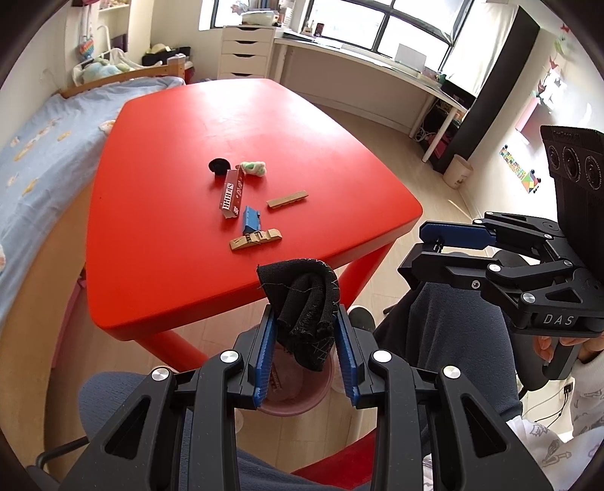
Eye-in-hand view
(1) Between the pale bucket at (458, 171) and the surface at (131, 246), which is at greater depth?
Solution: That would be the pale bucket at (458, 171).
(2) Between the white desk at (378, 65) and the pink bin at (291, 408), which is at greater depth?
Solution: That would be the white desk.
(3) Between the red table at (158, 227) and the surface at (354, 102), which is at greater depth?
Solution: That would be the surface at (354, 102).
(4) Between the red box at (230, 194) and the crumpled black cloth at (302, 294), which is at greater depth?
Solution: That would be the red box.
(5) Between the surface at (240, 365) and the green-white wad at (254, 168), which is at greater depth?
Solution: That would be the green-white wad at (254, 168).
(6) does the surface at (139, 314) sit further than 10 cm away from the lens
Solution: Yes
